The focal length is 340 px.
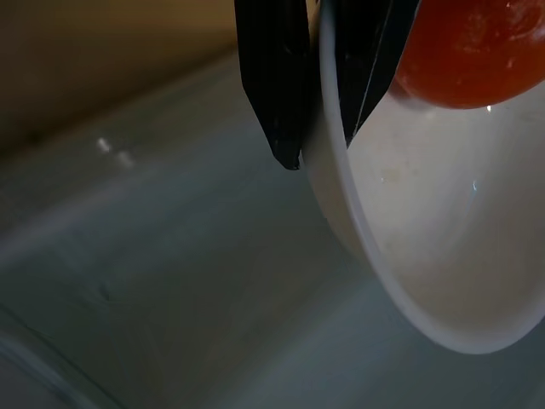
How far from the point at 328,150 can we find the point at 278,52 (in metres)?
0.022

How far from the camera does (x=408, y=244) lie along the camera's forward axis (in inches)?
5.20

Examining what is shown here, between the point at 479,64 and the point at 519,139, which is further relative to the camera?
the point at 519,139

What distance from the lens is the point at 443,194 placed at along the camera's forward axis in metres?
0.145

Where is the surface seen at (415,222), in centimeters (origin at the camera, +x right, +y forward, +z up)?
(5.8, 13.7, -0.5)

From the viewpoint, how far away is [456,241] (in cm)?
14.2

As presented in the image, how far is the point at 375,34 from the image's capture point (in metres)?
0.062

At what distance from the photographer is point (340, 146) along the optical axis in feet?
0.231

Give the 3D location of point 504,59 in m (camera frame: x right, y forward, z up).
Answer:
(0.067, 0.096, 0.044)

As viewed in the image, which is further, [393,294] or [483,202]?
[483,202]

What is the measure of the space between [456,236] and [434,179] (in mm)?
26

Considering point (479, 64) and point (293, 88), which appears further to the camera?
point (479, 64)

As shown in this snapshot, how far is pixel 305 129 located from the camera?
8.0 centimetres

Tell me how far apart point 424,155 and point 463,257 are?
45 millimetres

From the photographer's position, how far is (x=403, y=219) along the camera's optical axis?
0.134 m

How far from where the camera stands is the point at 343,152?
0.233ft

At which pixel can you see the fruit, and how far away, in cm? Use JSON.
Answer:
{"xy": [464, 51], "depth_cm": 9.5}
